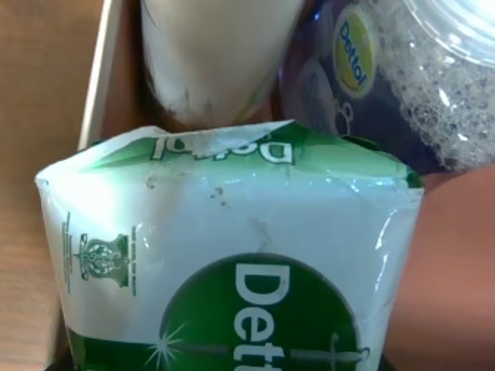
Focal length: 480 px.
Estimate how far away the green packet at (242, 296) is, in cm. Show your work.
True size ≈ 4.8 cm
Edges: (61, 296), (393, 296)
Apparent size = 393 − 61 = 332 px
Depth = focal length × true size ÷ apparent size = 480 × 4.8 ÷ 332 = 6.9 cm
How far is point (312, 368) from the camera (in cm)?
6.6
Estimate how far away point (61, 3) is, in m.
0.212
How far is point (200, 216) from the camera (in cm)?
6.4
